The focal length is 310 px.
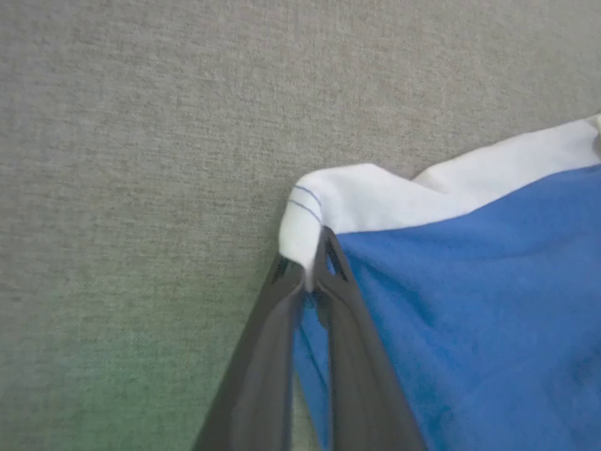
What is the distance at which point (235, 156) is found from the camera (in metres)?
0.105

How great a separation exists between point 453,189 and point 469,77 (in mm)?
61

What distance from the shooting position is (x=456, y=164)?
0.134 metres

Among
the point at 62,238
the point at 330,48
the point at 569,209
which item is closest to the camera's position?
the point at 62,238

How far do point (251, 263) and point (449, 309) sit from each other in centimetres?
8.0

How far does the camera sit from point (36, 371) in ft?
0.276

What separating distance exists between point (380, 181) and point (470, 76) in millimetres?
84

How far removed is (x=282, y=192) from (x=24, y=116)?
3.24 inches

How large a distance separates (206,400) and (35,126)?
3.91 inches

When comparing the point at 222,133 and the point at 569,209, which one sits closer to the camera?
the point at 222,133

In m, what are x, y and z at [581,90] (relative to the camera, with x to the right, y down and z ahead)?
(0.170, -0.081, 0.175)

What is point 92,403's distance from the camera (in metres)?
0.088

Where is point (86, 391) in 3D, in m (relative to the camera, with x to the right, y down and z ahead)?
(-0.063, 0.048, 0.088)

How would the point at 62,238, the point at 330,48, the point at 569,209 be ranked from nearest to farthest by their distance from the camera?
the point at 62,238 < the point at 330,48 < the point at 569,209

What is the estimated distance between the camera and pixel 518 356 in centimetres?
13.7

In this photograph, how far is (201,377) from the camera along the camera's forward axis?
0.098m

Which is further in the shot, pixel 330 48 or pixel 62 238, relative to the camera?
pixel 330 48

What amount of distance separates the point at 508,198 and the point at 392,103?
71mm

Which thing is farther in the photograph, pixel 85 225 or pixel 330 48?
pixel 330 48

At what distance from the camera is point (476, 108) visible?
0.143 metres

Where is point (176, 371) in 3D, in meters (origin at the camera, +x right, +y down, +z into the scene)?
(-0.039, 0.045, 0.095)

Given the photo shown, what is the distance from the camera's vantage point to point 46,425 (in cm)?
8.4

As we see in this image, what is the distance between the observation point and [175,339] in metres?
0.096
